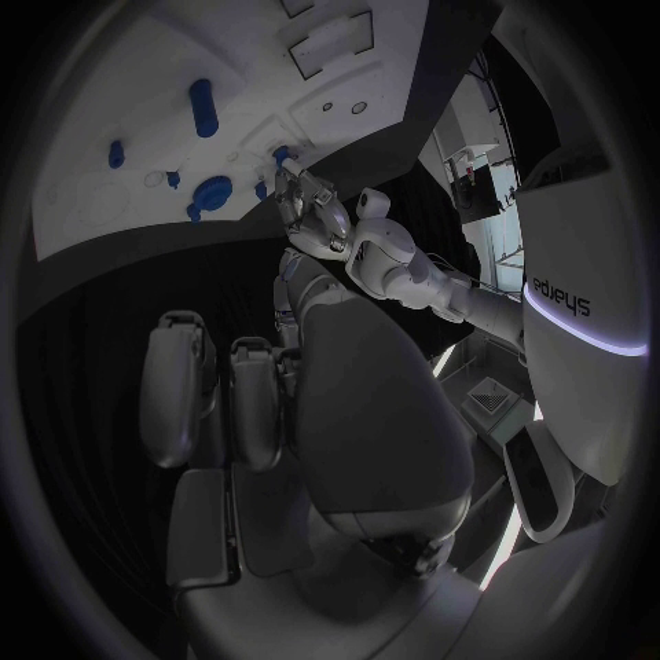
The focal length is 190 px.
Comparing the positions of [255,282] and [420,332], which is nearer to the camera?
[255,282]

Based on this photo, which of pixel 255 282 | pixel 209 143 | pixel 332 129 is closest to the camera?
pixel 209 143

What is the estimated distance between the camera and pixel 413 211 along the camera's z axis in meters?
1.13

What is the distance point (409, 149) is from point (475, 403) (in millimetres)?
2741

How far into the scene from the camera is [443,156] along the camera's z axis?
3.535 ft

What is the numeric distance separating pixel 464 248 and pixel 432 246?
0.32 meters

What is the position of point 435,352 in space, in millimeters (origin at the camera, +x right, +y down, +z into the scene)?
(907, 152, 1360)

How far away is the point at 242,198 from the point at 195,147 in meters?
0.17

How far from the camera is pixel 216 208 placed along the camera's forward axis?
235 millimetres

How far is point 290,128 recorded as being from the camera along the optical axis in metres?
0.18

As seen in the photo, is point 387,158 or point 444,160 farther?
point 444,160

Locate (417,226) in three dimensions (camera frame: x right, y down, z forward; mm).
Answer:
(659, -592, 1147)

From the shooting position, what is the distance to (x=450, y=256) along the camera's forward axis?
46.41 inches

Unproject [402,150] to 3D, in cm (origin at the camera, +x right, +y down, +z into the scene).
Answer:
(19.7, -36.5, 36.3)

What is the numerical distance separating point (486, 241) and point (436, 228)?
1.78 meters

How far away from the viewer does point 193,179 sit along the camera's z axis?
0.564ft

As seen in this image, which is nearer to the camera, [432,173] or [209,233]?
[209,233]

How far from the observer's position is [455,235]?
45.46 inches

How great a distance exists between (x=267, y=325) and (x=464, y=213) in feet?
5.62

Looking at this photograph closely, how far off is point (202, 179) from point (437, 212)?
148.6cm

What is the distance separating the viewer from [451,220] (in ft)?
3.73

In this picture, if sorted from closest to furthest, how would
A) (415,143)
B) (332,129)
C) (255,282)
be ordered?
(332,129) < (415,143) < (255,282)

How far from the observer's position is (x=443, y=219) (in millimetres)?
1137
